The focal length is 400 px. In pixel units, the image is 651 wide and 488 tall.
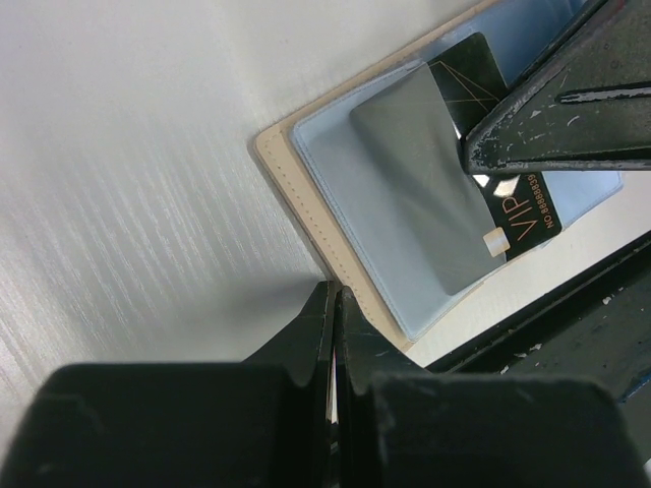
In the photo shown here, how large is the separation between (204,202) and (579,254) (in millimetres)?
189

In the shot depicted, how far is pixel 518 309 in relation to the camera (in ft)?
0.635

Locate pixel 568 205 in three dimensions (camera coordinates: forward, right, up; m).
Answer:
(0.182, 0.110, 0.018)

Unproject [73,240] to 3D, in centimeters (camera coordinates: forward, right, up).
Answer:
(11.7, -7.7, 0.1)

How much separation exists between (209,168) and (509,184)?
11.8 centimetres

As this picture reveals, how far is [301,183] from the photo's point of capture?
140 mm

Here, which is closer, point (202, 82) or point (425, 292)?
point (202, 82)

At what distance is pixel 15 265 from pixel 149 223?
3.7cm

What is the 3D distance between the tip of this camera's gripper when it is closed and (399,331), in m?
0.034

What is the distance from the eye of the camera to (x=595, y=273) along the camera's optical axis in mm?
215

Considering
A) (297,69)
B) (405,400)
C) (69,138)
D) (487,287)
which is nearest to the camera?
(405,400)

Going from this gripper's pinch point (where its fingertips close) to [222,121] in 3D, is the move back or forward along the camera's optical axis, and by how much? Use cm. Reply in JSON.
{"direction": "back", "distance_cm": 2.0}

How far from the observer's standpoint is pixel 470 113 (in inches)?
6.06

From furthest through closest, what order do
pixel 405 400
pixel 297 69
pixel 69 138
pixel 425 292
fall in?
pixel 425 292
pixel 297 69
pixel 69 138
pixel 405 400

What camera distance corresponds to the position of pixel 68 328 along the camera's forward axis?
12.0 centimetres

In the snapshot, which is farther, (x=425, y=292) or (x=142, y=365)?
(x=425, y=292)

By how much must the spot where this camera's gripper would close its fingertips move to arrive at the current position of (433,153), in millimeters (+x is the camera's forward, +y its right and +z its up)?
(1, 38, 54)

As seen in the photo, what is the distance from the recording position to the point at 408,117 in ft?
0.479

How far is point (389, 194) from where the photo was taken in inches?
5.87

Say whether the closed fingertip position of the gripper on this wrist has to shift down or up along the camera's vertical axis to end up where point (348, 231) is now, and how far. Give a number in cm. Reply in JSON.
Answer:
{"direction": "up", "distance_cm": 2.4}

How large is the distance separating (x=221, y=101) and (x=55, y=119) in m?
0.047

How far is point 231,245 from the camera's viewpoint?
0.444 feet

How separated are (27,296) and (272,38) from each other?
0.110 meters

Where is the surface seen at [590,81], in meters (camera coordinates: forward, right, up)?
(0.127, 0.084, 0.053)

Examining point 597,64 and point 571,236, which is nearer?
point 597,64

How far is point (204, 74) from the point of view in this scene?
125 mm

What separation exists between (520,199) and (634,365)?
15.1cm
